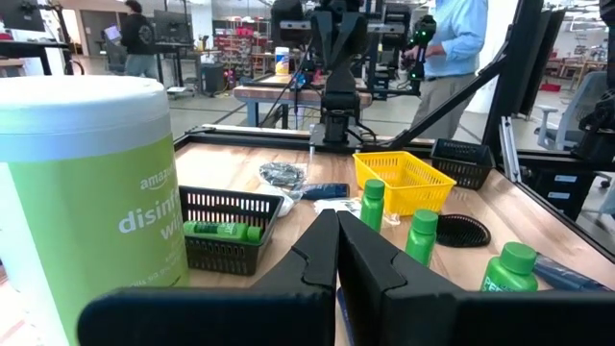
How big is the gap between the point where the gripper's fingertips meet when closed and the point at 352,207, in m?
0.393

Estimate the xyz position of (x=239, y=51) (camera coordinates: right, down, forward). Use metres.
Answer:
(-0.919, -1.640, 4.085)

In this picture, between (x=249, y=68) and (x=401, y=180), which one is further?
(x=249, y=68)

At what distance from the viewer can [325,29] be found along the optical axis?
412mm

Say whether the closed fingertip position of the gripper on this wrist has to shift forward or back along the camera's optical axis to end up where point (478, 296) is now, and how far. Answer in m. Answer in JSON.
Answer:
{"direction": "back", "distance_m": 0.075}

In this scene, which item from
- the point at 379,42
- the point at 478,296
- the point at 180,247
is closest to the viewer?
the point at 478,296

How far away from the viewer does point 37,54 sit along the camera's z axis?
3389 millimetres

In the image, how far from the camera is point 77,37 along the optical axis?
3.855 meters

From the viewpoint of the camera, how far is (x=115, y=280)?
7.98 inches

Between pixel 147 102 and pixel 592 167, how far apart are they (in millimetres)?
983

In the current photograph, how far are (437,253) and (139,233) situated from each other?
368mm

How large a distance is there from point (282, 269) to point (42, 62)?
4.663 meters

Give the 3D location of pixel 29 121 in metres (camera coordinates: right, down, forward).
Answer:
(-0.145, -0.028, 0.159)

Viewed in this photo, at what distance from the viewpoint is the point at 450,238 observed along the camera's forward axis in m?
0.454

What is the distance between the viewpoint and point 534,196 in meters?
0.610

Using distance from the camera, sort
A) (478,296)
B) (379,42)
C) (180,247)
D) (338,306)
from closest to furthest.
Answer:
1. (478,296)
2. (180,247)
3. (338,306)
4. (379,42)

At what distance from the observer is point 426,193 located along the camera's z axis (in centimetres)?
49.8

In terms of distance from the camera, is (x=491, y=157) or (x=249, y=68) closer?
(x=491, y=157)

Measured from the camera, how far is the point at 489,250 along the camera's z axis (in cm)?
43.8

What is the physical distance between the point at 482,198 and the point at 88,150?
2.045ft

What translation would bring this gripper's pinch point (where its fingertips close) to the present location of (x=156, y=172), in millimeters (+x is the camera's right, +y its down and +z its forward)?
(-114, -21, 99)

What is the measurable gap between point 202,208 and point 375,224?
0.240m

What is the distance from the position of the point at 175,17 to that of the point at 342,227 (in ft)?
15.287

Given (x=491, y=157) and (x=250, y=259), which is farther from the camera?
(x=491, y=157)

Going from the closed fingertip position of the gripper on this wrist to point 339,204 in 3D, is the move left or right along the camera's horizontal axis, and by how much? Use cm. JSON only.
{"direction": "right", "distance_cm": 3.8}

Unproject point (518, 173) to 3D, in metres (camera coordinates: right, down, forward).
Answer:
(0.469, -0.006, 0.694)

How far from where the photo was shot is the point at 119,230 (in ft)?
0.644
